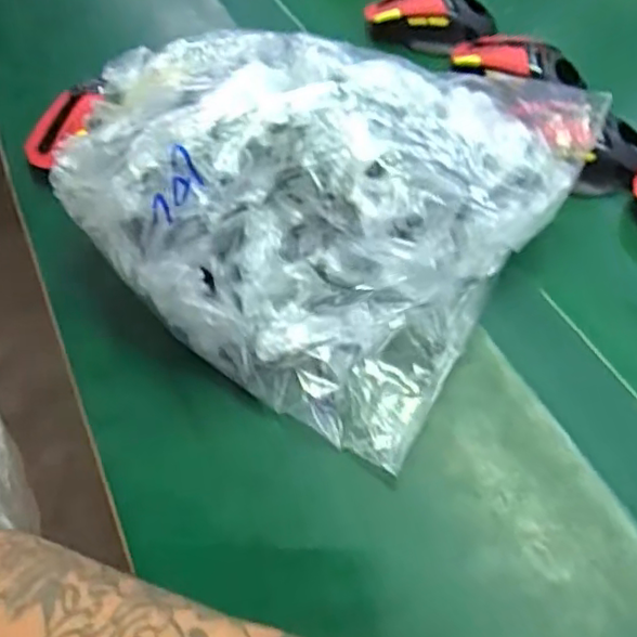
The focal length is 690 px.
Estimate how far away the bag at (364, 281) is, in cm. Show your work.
Edges: (108, 64), (491, 286)
Real size ≈ 30.3 cm
Apparent size = sqrt((491 - 108)^2 + (286 - 64)^2) = 443 px
Depth = focal length * real size / apparent size = 690 * 30.3 / 443 = 47.2 cm
